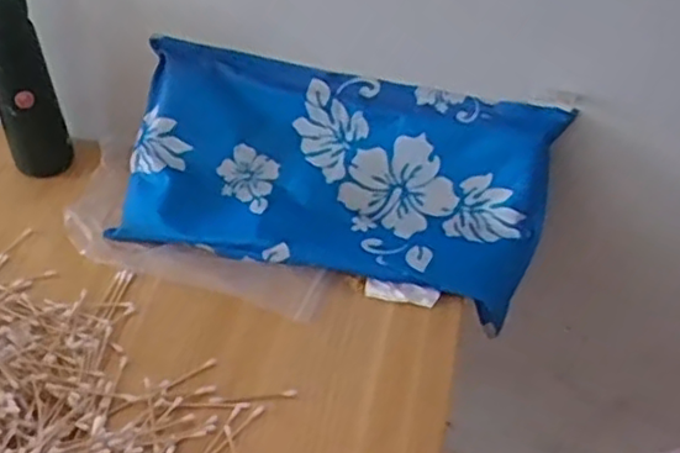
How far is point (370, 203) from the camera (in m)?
0.64
